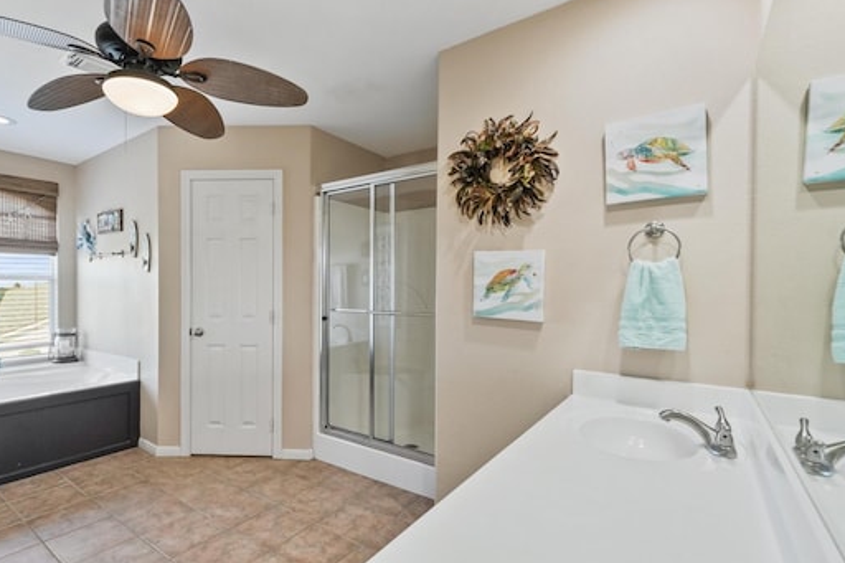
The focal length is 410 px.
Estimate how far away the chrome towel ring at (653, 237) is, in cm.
149.6
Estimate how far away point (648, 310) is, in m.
1.450
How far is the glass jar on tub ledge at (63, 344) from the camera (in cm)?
378.1
